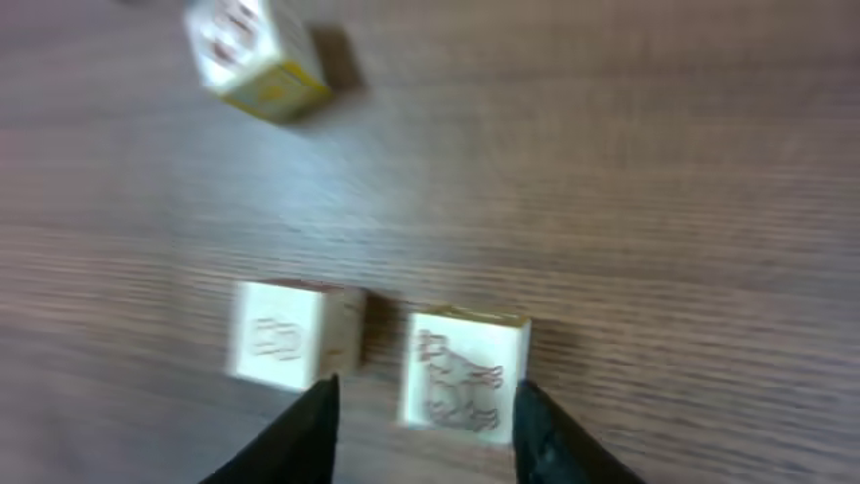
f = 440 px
**Question:** The gripper should line up with the cube @ <466, 344>; which way should it move sideways?
**Answer:** right

**Question:** Is the red animal drawing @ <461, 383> too far for the gripper's fingertips, given they can travel 1 centimetre at most?
**Answer:** yes

